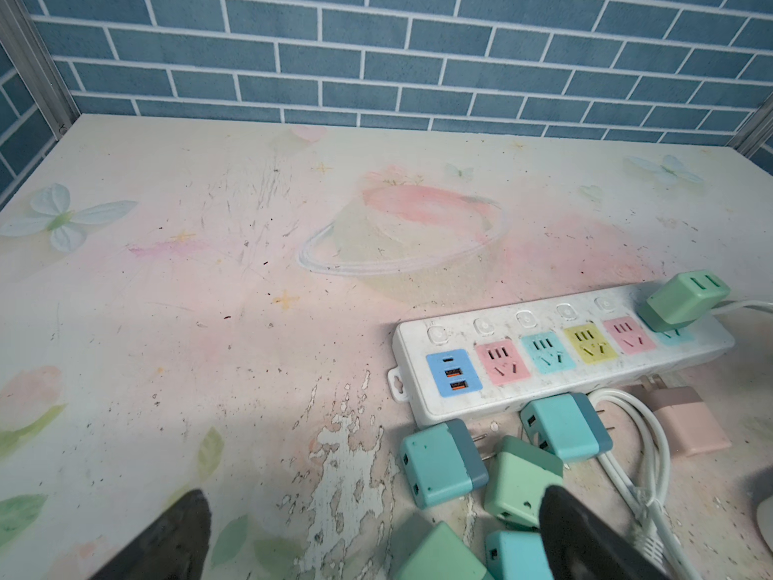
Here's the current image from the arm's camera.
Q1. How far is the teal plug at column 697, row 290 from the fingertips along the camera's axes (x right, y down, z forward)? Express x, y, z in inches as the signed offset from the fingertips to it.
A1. (10.4, -2.5, 7.0)

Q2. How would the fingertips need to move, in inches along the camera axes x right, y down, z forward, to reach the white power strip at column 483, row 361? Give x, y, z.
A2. (3.5, -0.4, 6.8)

